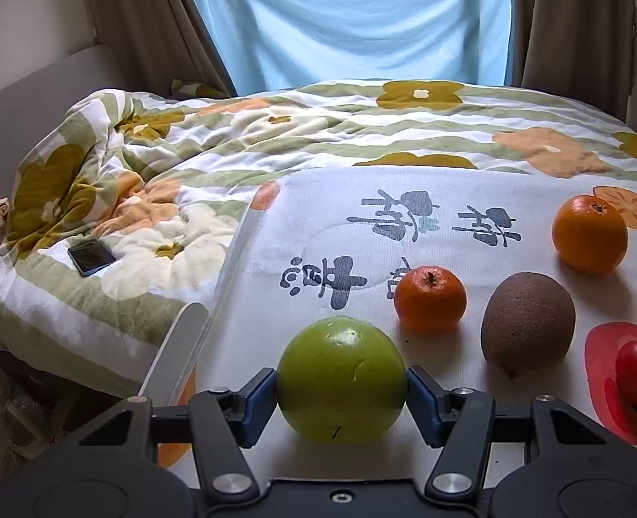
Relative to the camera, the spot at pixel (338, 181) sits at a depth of 0.335 metres.
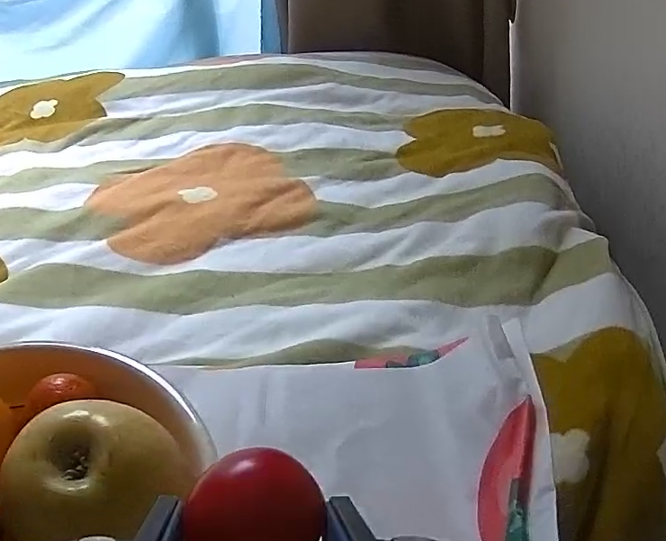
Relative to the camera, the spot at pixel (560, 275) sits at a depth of 0.667 metres.
